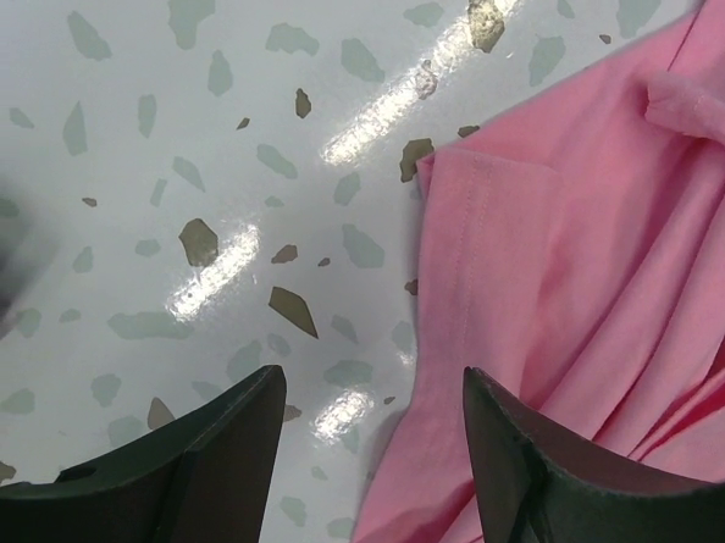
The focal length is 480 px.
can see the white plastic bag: no
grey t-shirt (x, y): not in the image
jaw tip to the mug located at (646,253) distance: not in frame
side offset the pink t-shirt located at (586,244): 9.0 cm right
